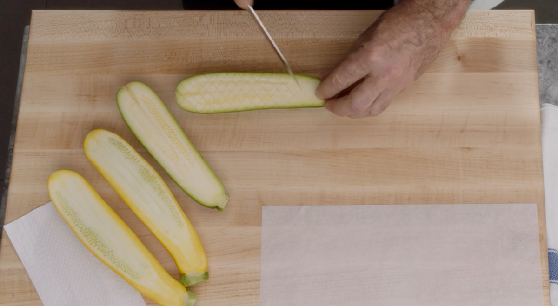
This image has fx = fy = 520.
Q1. Need depth of the green zucchini half at 246,92 from the camera. Tell me briefly.
A1. The distance from the camera to the green zucchini half at 246,92 is 0.637 m.

Q2. How far from the camera would you say the knife is? Tell me briefly.
A2. In camera coordinates, the knife has a depth of 0.600 m.

Q3. camera to the spot at 321,70 distance pls
Tell me briefly.
A3. In this image, the depth of the spot at 321,70 is roughly 0.664 m.

